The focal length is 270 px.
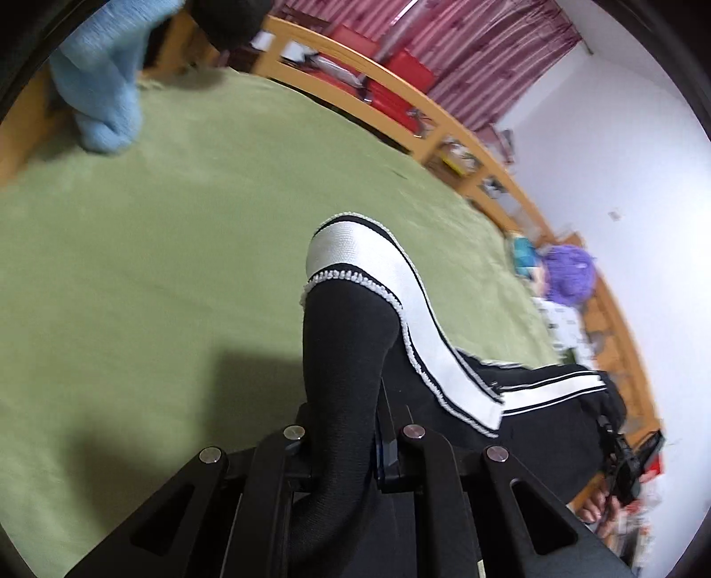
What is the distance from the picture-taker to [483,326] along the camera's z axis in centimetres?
57.2

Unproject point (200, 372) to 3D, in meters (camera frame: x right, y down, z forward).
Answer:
(-0.132, 0.055, 0.210)

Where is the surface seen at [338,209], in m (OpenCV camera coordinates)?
(-0.024, -0.180, 0.473)

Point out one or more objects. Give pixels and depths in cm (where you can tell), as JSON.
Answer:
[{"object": "green blanket", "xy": [156, 267], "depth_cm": 22.9}, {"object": "pants", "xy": [347, 356]}]

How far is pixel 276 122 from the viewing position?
547 millimetres

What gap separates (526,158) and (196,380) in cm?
261.7

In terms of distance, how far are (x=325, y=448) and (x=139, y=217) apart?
1.073 feet

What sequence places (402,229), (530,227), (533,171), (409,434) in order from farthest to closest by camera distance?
(533,171) → (530,227) → (402,229) → (409,434)

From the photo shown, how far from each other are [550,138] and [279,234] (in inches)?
98.94

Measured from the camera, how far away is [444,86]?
163.6cm

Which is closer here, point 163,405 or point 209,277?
point 163,405

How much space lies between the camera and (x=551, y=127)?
4.942 ft

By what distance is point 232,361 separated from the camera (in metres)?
0.233

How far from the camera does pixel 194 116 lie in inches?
15.39

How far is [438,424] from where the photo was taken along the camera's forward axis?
181 millimetres

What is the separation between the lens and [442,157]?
62.75 inches

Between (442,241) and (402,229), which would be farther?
(442,241)

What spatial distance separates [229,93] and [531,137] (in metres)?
2.458
